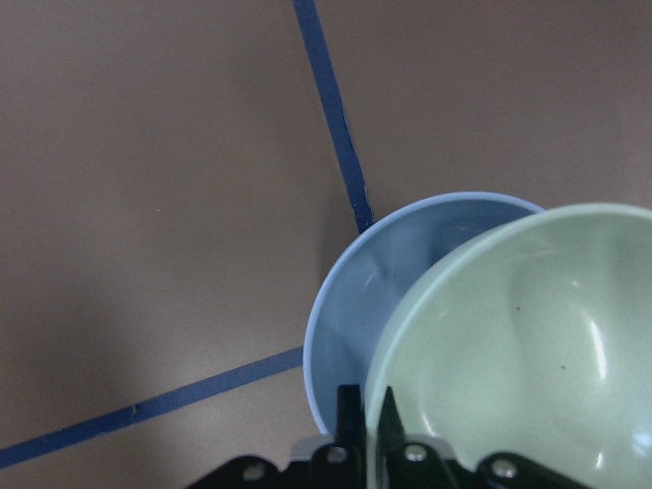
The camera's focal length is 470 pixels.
Tell me the distance between the surface at (x=635, y=206) and the surface at (x=365, y=28). Measure in millimetres. No need to be exact. Say it as you would aloud.
One hundred seventy-seven millimetres.
What's the distance between the surface at (x=228, y=222) and the surface at (x=614, y=300) in millimetres? No need to be exact. Say it as you would aloud.
One hundred sixty-eight millimetres.
depth of the surface at (x=228, y=222)
Measure in millimetres. No need to be exact. Say it as you would aloud.
Two hundred thirty-six millimetres.
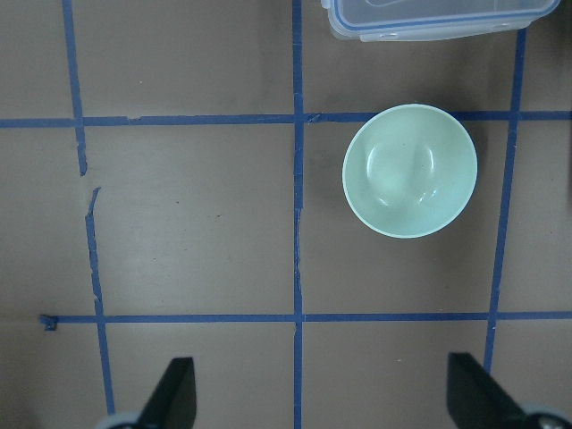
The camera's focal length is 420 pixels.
Tell me the distance between the surface at (x=60, y=143) and the surface at (x=272, y=32). Measure in millimetres. No need to be exact. Say it as you would aloud.
Two hundred sixty-nine millimetres.
What's the distance between the surface at (x=248, y=264) and the surface at (x=526, y=129) in millimetres? No need to be exact. Say it as you would aloud.
Three hundred fifty-three millimetres.
depth of the surface at (x=404, y=404)
Measure in millimetres. No need to be exact. Say it as you would aloud.
Five hundred forty millimetres.
